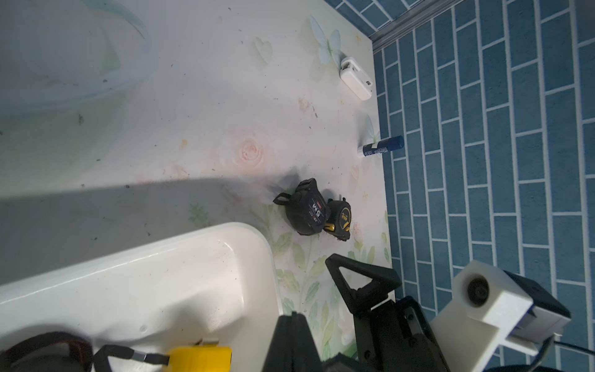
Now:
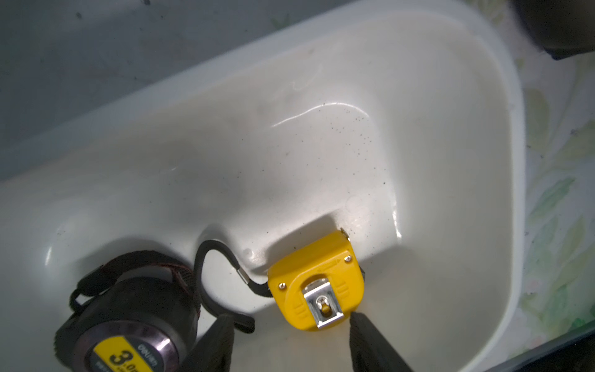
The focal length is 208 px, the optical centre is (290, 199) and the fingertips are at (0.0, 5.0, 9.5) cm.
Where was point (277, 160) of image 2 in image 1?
[178, 264]
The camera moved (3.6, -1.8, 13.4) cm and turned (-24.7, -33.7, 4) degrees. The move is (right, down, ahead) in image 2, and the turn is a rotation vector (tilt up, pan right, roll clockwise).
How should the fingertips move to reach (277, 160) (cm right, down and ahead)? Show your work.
Same point in image 1: (178, 264)
Lens distortion: small
Without the rotation = (178, 264) rotated by (24.7, 33.7, -4) degrees = (314, 170)
Parallax in x = 314 - 277 = 37 px
Pixels from centre = 314 - 290 = 24 px
Depth = (focal length · move right - pixels from centre · move ahead) / parallax = (208 · 3.6 - 24 · 13.4) / 37 = (748.8 - 321.6) / 37 = 427.2 / 37 = 11.5 cm
Right of the camera ≈ -0.7 cm
Down from the camera ≈ -2.0 cm
From the fingertips = (right, down, depth) - fingertips = (-0.7, -2.0, 11.5) - (0.0, 5.0, 9.5) = (-0.7, -7.0, 2.0) cm
Would closing now pinch that exact spot? no
